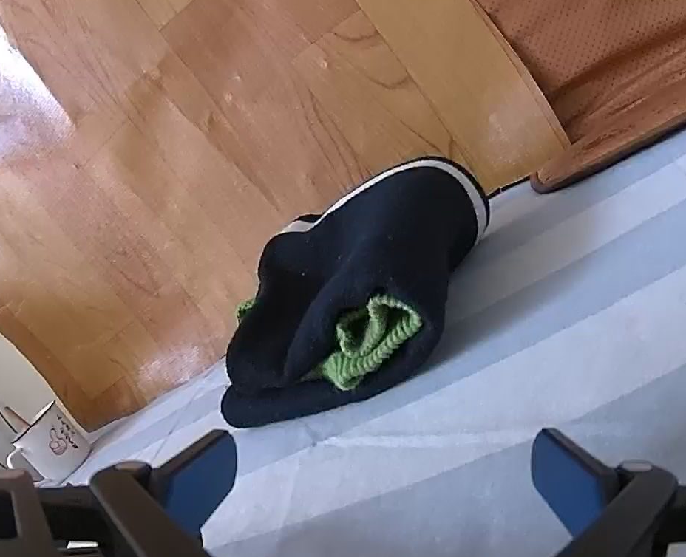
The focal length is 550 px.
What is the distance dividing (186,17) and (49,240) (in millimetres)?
308

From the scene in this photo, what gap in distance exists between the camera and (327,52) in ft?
1.495

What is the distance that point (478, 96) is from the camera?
0.440 meters

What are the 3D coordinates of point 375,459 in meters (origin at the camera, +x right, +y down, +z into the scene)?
(0.017, 0.097, 0.284)

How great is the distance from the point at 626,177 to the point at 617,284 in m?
0.119

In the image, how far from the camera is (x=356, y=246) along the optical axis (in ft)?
1.054

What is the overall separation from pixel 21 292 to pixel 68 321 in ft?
0.262

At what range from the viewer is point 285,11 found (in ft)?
1.464

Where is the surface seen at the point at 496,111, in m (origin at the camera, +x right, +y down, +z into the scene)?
(0.127, -0.143, 0.440)

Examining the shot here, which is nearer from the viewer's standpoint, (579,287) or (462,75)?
(579,287)

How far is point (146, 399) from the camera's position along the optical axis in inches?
26.43

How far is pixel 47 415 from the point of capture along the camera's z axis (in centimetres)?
63.5

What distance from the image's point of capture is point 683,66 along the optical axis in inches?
15.13

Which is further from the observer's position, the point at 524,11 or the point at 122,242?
the point at 122,242

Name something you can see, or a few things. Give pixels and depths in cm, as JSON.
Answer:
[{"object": "brown perforated mat", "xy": [653, 3], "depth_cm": 37.1}]

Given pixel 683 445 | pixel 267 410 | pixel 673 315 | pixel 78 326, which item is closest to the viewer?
pixel 683 445

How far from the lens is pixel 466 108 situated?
1.468 ft

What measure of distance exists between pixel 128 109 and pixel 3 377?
0.509 meters
